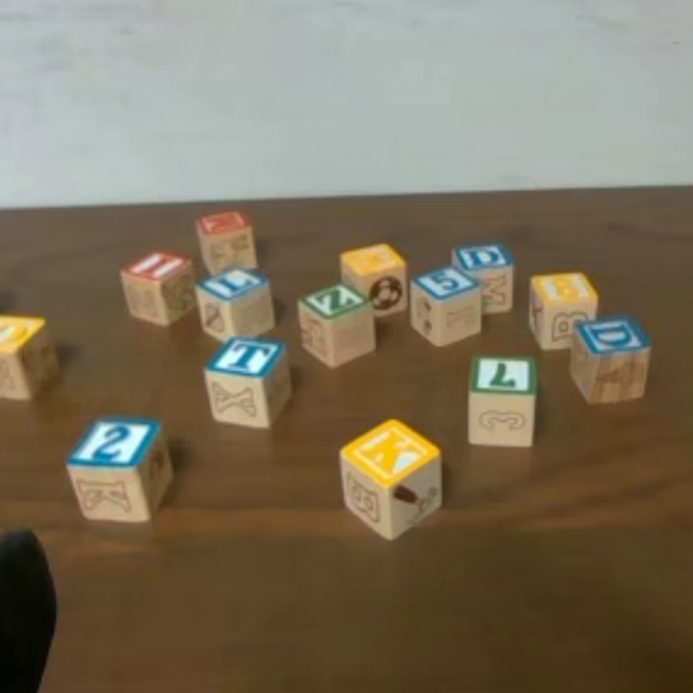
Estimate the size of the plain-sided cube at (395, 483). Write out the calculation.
True size ≈ 4.0 cm
Opposite edges: (365, 435), (418, 520)
Size in pixels = sqrt((418 - 365)^2 + (520 - 435)^2) = 100 px
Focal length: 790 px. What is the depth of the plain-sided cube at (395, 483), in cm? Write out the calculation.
Distance = focal length * true size / size in pixels = 790 * 4.0 / 100 = 31.6 cm
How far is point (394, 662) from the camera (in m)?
0.272
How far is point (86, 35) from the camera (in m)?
0.546
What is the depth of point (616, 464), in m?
0.356
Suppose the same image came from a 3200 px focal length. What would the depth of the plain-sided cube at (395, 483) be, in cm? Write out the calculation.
Distance = focal length * true size / size in pixels = 3200 * 4.0 / 100 = 128.0 cm
